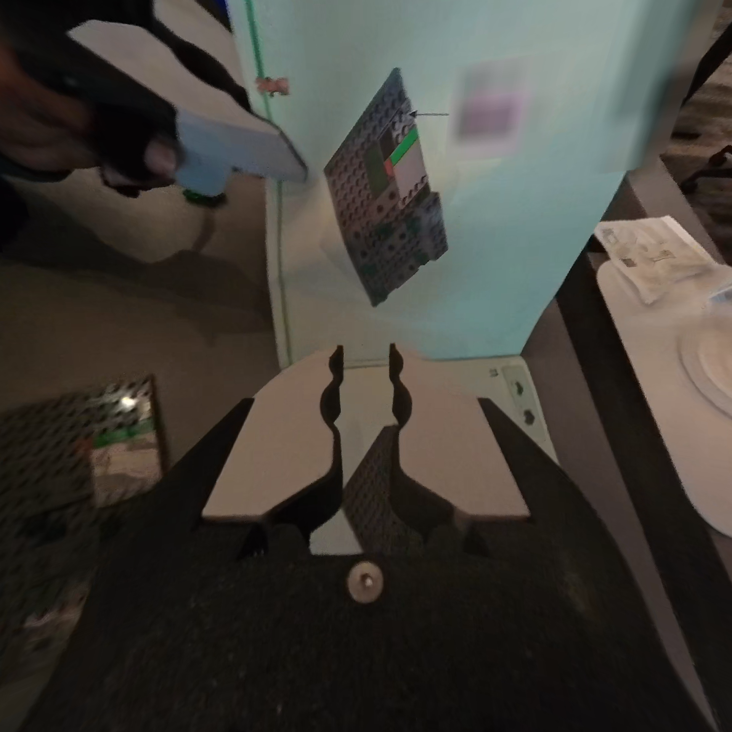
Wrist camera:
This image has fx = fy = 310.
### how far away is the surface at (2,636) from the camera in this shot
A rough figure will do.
0.14 m

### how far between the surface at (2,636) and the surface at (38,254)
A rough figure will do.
0.24 m

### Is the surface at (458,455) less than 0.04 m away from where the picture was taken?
no

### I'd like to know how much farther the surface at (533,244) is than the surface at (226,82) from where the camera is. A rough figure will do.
0.03 m

